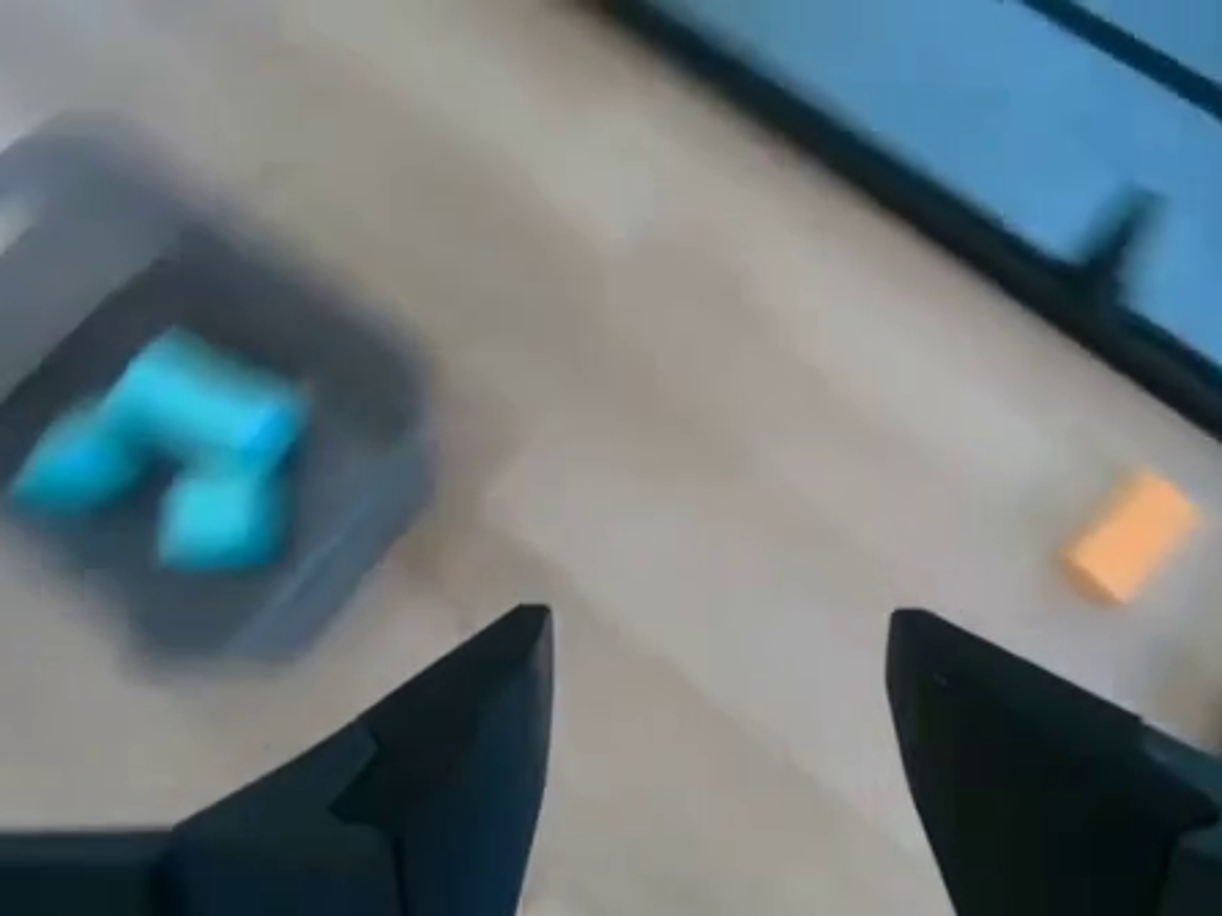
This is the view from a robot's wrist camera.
Input: With the gripper camera view in mind, would the orange block at (1124, 548) be wider than 20mm? (Y/N)
Output: Y.
Input: The small teal block at (220, 531) is where the orange block at (1124, 548) has to end up. Which way does it move, left or right?
Output: Left.
